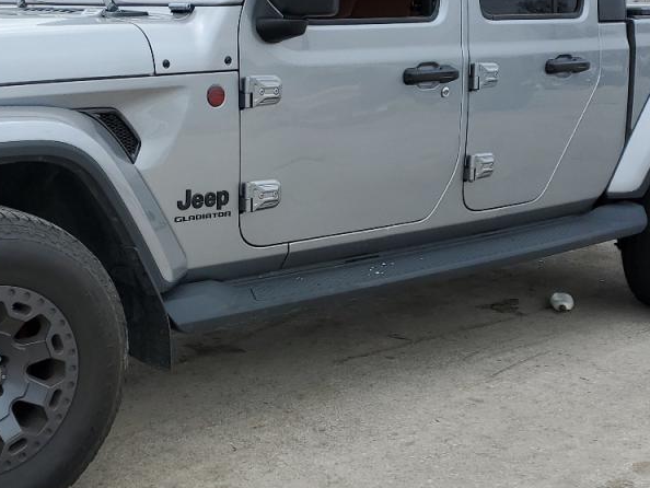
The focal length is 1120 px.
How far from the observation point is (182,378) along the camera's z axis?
4424mm

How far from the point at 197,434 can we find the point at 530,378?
1.44 meters

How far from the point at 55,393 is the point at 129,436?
80 cm

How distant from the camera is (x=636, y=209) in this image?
5.20m

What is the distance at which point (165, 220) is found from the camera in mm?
3424

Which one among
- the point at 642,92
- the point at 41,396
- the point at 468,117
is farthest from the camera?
the point at 642,92

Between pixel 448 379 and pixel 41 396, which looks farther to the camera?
pixel 448 379

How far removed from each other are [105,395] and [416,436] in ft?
3.99

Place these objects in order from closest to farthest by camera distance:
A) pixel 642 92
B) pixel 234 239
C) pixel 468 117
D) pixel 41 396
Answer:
pixel 41 396, pixel 234 239, pixel 468 117, pixel 642 92

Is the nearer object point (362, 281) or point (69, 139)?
point (69, 139)

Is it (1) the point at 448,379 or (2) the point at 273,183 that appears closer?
(2) the point at 273,183

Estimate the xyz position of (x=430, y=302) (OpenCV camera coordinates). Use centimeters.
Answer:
(51, 28, 559)

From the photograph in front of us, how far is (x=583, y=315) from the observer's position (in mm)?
5497

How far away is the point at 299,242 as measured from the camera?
3.85 metres

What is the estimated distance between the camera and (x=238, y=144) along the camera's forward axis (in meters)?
3.56

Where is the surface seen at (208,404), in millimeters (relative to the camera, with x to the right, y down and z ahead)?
(-433, 595, 4147)

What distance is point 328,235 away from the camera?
12.9 feet

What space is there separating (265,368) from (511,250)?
1090mm

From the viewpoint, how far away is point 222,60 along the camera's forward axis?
11.4 ft

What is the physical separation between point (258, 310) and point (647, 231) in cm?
235

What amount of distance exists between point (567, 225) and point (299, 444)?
176 cm

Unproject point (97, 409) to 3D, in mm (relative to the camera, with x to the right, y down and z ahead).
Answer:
(-647, 474, 3156)

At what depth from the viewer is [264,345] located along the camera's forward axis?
4867 mm
